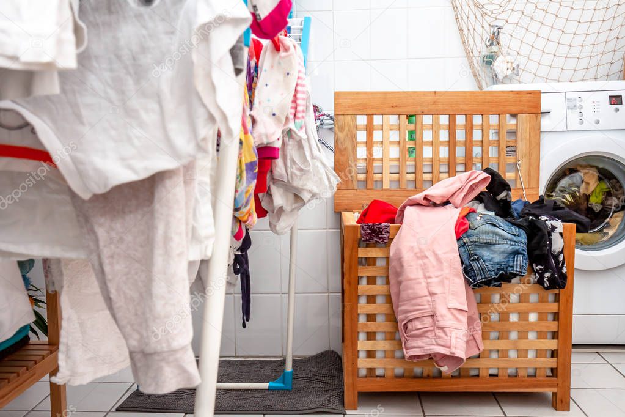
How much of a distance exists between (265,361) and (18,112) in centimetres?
180

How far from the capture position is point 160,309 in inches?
23.0

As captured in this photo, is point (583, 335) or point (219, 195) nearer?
point (219, 195)

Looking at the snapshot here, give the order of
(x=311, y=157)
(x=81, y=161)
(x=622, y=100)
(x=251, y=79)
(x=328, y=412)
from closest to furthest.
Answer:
(x=81, y=161)
(x=251, y=79)
(x=311, y=157)
(x=328, y=412)
(x=622, y=100)

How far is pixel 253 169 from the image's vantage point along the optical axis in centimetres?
106

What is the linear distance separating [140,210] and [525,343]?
1.45 m

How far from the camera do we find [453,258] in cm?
151

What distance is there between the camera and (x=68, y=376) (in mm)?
714

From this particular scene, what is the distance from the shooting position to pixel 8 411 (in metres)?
1.72

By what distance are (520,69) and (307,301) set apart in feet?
4.75

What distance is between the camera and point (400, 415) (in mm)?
1633

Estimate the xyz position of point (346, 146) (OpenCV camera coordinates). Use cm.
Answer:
(14, -26, 209)

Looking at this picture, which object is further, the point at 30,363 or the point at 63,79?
the point at 30,363

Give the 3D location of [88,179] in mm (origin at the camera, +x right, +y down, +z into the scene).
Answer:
(-251, -33, 561)

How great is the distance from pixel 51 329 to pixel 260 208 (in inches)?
27.4

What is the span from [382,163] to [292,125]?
95cm

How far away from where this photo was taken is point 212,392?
666 millimetres

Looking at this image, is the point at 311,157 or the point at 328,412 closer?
the point at 311,157

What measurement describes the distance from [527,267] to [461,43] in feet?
3.73

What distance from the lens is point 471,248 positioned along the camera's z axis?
151 centimetres

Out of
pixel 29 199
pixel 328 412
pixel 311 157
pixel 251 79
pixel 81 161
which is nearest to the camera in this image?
pixel 81 161

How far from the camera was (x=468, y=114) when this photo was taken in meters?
2.08

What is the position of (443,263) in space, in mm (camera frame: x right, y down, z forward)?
(394, 164, 1502)
